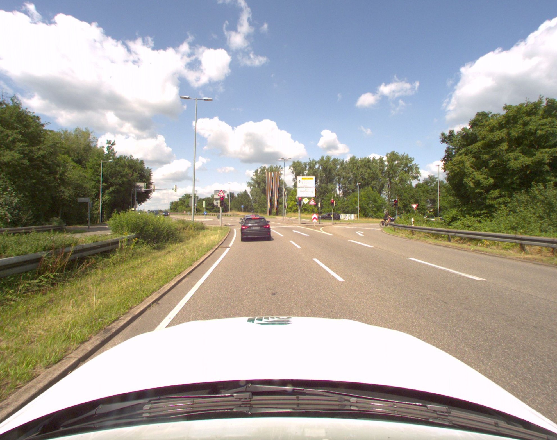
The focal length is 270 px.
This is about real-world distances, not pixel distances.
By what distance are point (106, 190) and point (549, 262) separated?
45238 millimetres

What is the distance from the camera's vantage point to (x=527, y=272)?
7.57 m

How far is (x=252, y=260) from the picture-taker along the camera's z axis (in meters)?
9.06

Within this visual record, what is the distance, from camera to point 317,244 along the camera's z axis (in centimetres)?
1336

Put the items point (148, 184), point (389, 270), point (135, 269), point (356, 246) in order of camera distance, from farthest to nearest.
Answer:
point (148, 184) > point (356, 246) > point (389, 270) > point (135, 269)

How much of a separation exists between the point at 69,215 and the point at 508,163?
4341cm

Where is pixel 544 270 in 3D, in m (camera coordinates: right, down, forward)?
(7.34, 1.36, 7.96)

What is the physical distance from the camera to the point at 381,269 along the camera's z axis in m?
7.51

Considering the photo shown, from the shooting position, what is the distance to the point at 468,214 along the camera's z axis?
24.1 m

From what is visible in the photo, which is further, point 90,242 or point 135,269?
point 135,269

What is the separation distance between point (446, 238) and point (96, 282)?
53.5 feet

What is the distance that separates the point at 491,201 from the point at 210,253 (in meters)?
22.7

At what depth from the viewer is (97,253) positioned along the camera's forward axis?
669 centimetres

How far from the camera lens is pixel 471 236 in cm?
1260

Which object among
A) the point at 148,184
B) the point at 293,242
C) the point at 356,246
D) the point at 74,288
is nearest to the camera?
the point at 74,288

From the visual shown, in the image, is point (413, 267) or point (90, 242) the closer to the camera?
point (90, 242)

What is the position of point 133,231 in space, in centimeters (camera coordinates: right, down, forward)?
(-489, 39, 892)

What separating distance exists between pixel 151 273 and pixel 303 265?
4102mm

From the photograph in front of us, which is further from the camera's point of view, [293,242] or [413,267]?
[293,242]

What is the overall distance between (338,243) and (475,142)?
927 inches

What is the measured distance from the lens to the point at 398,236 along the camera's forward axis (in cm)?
1880

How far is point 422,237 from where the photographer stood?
16.3 metres

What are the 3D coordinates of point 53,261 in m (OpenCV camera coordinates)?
(-4.13, 0.75, 4.79)
